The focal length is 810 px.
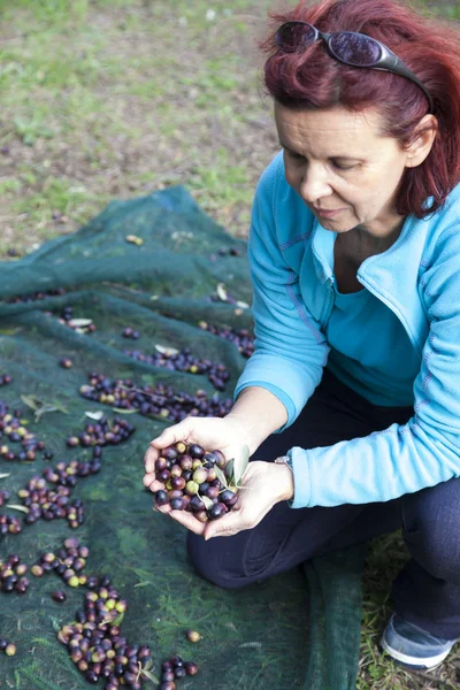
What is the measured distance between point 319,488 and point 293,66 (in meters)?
1.16

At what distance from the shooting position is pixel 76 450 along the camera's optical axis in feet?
11.7

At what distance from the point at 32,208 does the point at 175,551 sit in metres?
3.09

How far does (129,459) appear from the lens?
352 centimetres

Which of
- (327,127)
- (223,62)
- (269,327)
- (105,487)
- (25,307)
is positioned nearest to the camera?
(327,127)

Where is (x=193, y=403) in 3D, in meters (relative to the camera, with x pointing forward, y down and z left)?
(3.81, 0.27, 0.17)

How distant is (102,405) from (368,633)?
1.61m

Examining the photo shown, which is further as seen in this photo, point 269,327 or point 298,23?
point 269,327

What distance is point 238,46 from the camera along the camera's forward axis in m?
7.63

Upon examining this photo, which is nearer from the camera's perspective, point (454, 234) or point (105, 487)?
point (454, 234)

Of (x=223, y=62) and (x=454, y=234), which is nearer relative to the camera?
(x=454, y=234)

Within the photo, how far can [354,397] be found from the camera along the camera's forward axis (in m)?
2.97

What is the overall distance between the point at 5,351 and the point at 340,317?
6.65 ft

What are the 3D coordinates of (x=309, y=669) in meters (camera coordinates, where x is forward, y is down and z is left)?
(2.67, 1.07, -0.26)

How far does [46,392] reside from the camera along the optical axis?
3.83 metres

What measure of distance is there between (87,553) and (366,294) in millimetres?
1469

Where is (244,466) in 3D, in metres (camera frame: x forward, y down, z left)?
(2.41, 0.36, -0.04)

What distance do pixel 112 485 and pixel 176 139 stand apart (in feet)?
12.0

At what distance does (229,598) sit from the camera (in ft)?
9.73

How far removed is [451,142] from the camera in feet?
6.97

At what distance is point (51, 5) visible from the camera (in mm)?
7832

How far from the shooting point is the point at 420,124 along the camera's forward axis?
6.64 ft

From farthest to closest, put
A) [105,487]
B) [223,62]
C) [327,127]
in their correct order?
[223,62] → [105,487] → [327,127]
